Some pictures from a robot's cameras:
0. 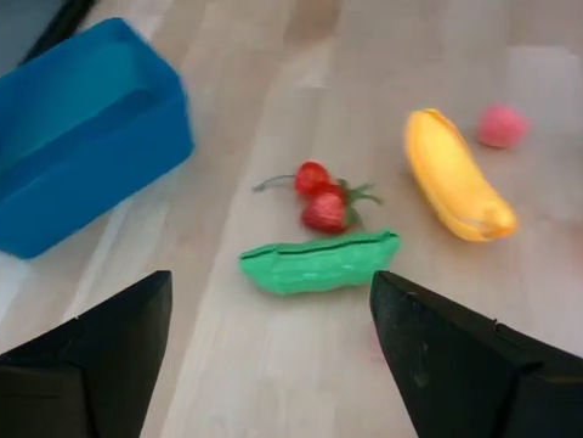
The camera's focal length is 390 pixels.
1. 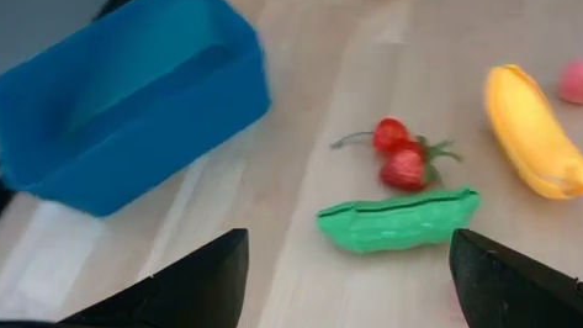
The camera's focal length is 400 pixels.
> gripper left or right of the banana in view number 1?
left
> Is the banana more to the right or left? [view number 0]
right
